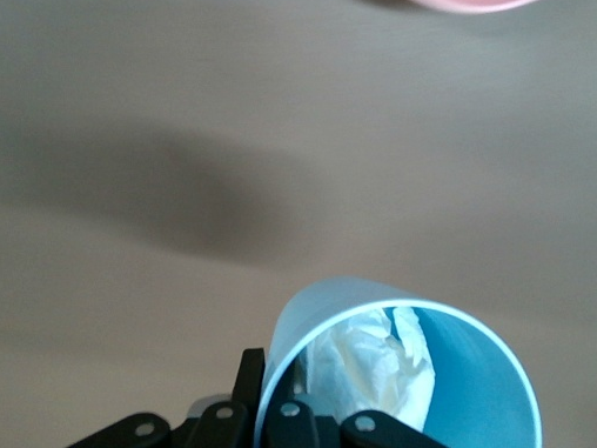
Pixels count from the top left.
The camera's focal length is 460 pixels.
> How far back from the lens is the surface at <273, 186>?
292 millimetres.
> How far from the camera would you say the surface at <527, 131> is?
284 millimetres.
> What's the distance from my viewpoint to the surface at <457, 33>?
257 millimetres.
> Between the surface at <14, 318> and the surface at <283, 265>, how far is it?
197 millimetres.
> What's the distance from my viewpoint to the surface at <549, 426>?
402 millimetres.
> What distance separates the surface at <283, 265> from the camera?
317 millimetres.
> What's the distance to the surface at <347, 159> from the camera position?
287 millimetres.
